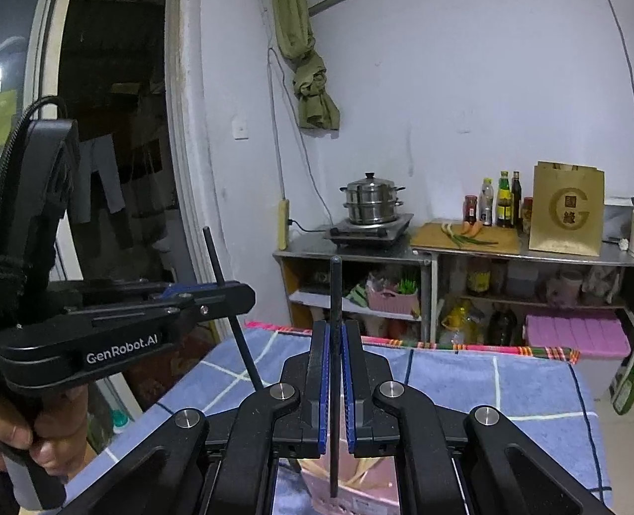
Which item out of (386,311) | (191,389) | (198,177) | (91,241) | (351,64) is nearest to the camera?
(191,389)

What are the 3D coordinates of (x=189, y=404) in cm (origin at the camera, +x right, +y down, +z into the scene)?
(-24.9, 28.3, 50.6)

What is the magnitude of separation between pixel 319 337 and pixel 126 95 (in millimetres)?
3282

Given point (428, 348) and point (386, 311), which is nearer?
point (428, 348)

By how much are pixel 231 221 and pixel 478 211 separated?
3.802 feet

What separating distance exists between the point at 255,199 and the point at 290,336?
2.688 ft

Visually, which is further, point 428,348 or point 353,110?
point 353,110

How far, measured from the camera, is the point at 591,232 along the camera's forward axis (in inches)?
29.62

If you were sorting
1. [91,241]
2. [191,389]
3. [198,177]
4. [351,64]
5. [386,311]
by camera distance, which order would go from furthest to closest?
1. [91,241]
2. [351,64]
3. [386,311]
4. [198,177]
5. [191,389]

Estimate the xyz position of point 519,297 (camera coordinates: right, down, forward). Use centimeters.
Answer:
(97.2, 19.5, 123.6)

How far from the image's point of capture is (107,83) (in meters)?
2.047

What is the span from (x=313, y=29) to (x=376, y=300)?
1.581 meters

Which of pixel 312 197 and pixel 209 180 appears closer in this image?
pixel 209 180

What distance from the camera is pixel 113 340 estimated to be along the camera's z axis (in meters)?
0.088

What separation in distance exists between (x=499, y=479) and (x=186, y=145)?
52.07 inches

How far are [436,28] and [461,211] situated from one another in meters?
0.993

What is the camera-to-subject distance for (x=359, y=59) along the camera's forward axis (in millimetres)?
1420

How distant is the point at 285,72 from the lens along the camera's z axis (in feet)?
4.673

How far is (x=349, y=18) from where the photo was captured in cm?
134.2

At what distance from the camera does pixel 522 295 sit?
1228mm

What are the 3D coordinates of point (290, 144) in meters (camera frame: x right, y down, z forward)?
(-0.140, -0.583, 1.512)

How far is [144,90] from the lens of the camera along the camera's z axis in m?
2.326

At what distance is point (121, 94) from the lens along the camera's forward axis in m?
2.207
